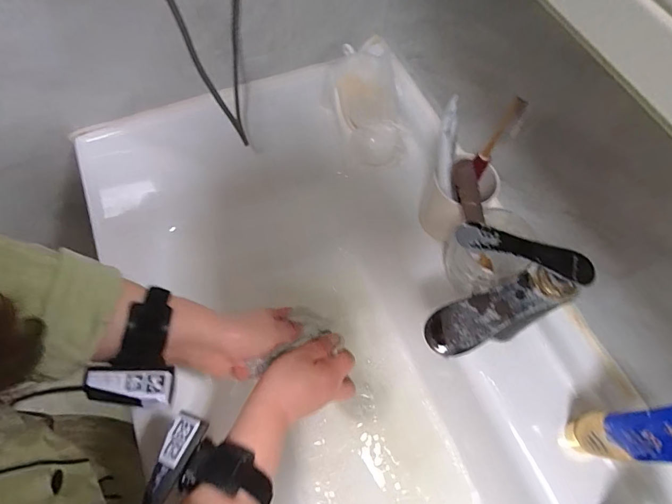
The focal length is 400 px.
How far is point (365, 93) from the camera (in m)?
0.51
